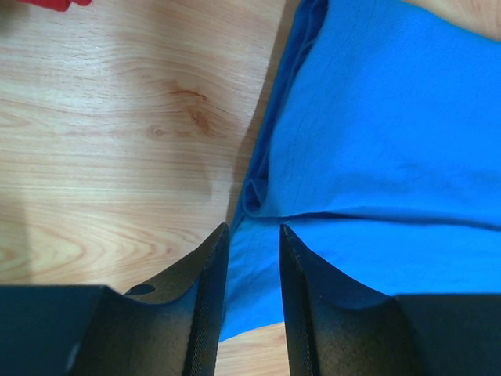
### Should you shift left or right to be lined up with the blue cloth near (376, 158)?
Right.

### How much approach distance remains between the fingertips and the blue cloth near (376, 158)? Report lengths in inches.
Approx. 1.5 in.

